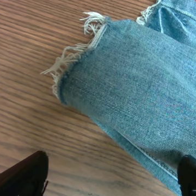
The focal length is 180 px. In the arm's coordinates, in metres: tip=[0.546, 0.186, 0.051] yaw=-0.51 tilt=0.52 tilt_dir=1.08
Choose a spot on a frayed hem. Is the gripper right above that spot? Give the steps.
Frayed hem: pixel (76, 54)
Spot straight below the gripper: (113, 143)
Gap right in the image ≈ -0.032 m
Gap up in the image ≈ 0.074 m
Image right, in the arm's axes = (cos(yaw), sin(yaw)) = (cos(-0.51), sin(-0.51)) = (0.873, -0.488)
Image up, in the arm's axes = (-sin(yaw), cos(yaw)) = (0.488, 0.873)
Move = gap right × image right + gap up × image up = -0.032 × (0.873, -0.488) + 0.074 × (0.488, 0.873) = (0.008, 0.080) m
New position = tip + move = (0.546, 0.186) + (0.008, 0.080) = (0.554, 0.266) m
Distance to move = √(0.008² + 0.080²) = 0.080 m
Lined up (within 0.02 m)? 0.080 ≥ 0.02, so no
